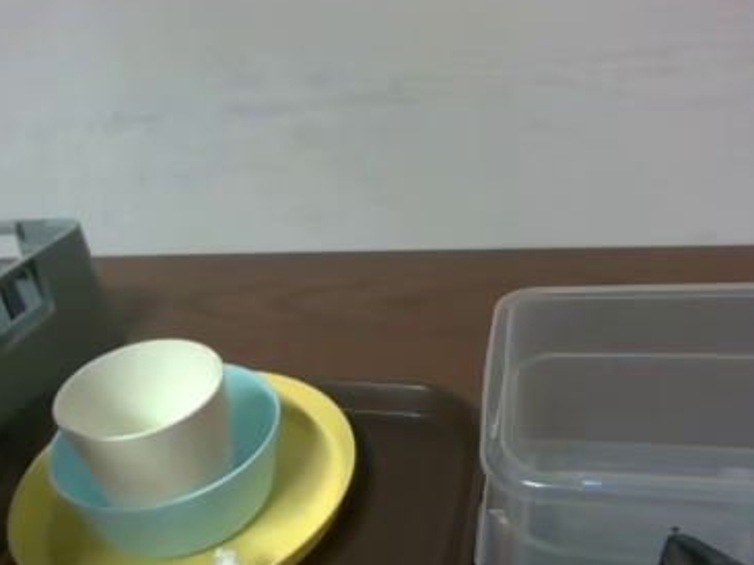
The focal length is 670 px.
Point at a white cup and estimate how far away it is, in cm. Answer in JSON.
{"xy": [141, 411], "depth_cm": 32.1}
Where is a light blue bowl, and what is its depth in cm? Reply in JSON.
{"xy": [172, 528], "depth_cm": 30.4}
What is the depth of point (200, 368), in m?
0.313
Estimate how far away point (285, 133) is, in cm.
58.8
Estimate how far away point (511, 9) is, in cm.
49.0
